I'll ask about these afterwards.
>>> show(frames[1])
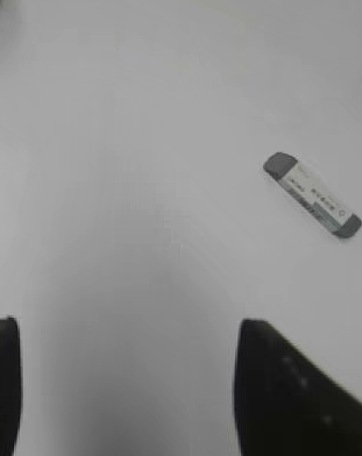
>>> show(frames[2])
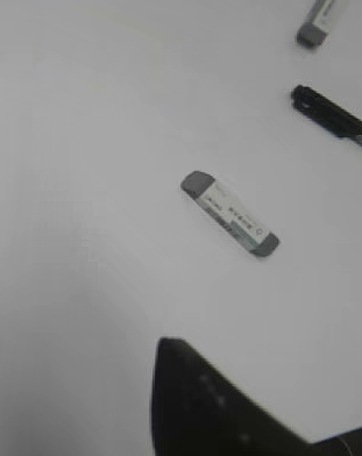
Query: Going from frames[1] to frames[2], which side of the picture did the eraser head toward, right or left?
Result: left
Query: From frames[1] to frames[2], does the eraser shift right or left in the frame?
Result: left
